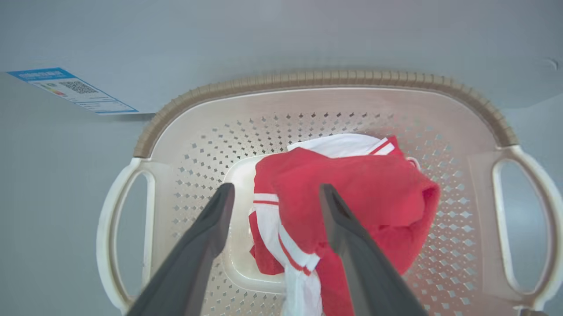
Report the depth value at the point at [494, 116]. In metres, please. Tell me briefly. -> Its depth is about 0.144 meters.
Distance from camera to the point at [404, 109]: does it exceed 0.3 meters? Write 1 for yes and 0 for no. -> 0
depth of the point at [97, 305]
In metres, please. Tell me briefly. -> It's 0.260 meters away.
Please report the distance between the lens and the point at [239, 102]. In metres, please. Tell me briefly. -> It's about 0.177 meters away.
